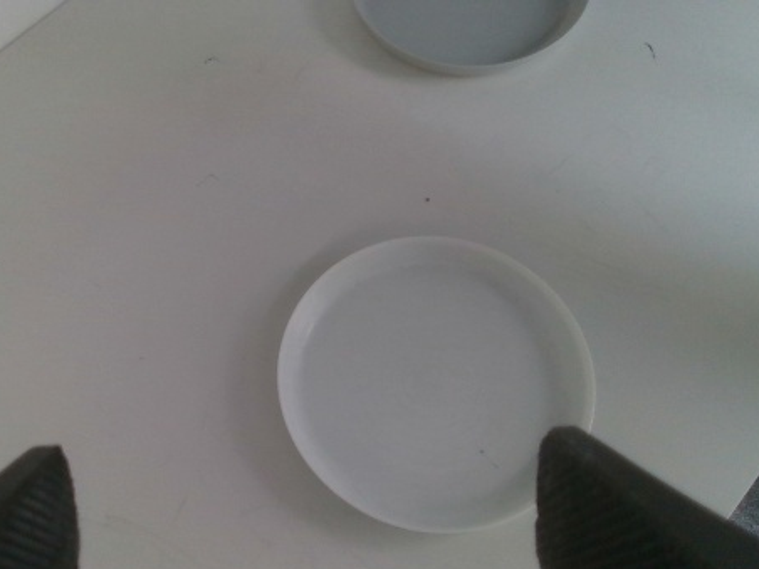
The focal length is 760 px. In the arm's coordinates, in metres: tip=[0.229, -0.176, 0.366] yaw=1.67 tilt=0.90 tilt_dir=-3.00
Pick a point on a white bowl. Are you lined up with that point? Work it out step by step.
White bowl: at (437, 378)
Going straight down, the gripper lands: below the picture
Error right in the picture ≈ 0.065 m
Error up in the picture ≈ 0.151 m
Picture right, in the arm's axes = (cos(yaw), sin(yaw)) = (cos(1.67), sin(1.67)) = (-0.099, 0.995)
Picture up, in the arm's axes = (-sin(yaw), cos(yaw)) = (-0.995, -0.099)
Move = error right × picture right + error up × picture up = 0.065 × (-0.099, 0.995) + 0.151 × (-0.995, -0.099) = (-0.157, 0.050) m
New position = tip + move = (0.229, -0.176) + (-0.157, 0.050) = (0.072, -0.126) m
Length of the move = √((-0.157)² + 0.050²) = 0.165 m
Lined up (within 0.02 m)? 0.165 ≥ 0.02, so no
